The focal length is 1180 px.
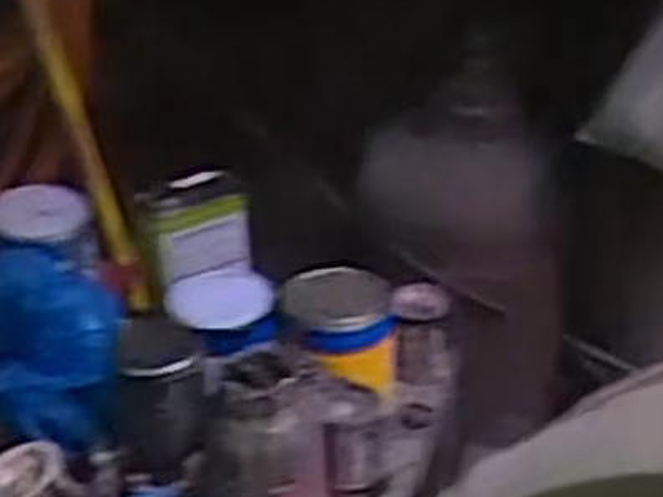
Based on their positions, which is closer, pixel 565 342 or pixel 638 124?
pixel 638 124

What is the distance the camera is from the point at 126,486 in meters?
1.010

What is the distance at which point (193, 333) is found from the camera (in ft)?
3.468

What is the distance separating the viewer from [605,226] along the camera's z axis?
1310 millimetres

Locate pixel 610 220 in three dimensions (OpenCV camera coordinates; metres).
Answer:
(0.297, -0.028, 1.309)

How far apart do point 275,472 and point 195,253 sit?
32.8 cm

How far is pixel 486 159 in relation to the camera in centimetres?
133.9

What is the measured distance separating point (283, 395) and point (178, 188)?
34.8cm

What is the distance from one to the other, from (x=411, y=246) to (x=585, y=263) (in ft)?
0.619

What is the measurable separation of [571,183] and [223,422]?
543 millimetres

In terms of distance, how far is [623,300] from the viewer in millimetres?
1335

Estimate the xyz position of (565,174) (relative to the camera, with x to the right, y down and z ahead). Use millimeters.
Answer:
(249, -77, 1315)

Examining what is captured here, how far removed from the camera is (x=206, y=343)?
1.044 meters

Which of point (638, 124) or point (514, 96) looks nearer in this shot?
point (638, 124)

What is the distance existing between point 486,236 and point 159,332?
1.462 feet

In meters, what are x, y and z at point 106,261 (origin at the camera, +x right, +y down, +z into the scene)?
(-0.245, 0.014, 1.273)

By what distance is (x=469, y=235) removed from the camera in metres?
1.334

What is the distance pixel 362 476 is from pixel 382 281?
24.3 centimetres

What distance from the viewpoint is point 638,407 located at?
22.9cm

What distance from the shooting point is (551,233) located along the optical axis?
1.300m
